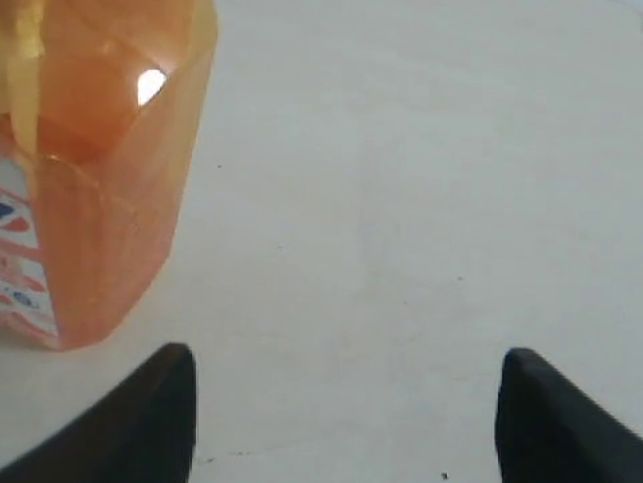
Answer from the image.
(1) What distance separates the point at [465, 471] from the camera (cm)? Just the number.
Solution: 35.7
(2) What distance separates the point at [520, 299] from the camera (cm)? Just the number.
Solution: 41.3
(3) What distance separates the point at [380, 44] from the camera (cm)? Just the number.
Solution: 47.3
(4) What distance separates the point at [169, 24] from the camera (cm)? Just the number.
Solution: 18.4
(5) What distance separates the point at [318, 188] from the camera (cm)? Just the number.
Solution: 40.7
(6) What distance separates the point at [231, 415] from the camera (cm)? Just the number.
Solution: 33.6
